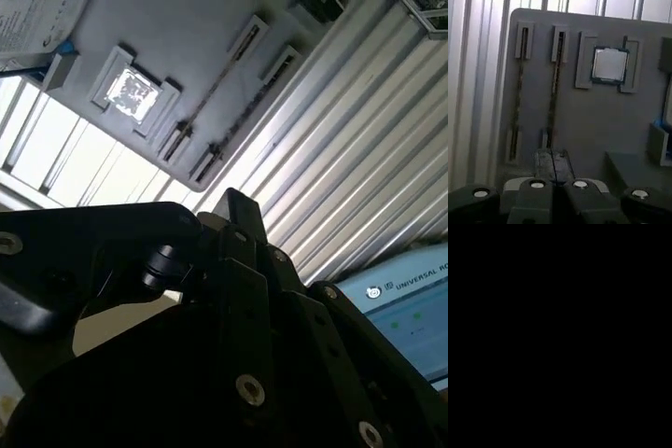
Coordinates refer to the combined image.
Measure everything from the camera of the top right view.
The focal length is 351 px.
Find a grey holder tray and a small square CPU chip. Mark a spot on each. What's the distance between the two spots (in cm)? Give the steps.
Grey holder tray: pixel (596, 138), depth ~ 37.6 cm
Small square CPU chip: pixel (608, 65), depth ~ 35.6 cm
Difference in the image plane ~ 7.9 cm
Depth difference = 37.6 - 35.6 = 2.0 cm
Distance = sqrt(difference in the image plane**2 + depth difference**2) = sqrt(7.9**2 + 2.0**2) = 8.1 cm
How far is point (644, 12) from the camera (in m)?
0.368
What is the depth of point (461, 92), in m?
0.378
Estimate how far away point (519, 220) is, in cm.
8.8
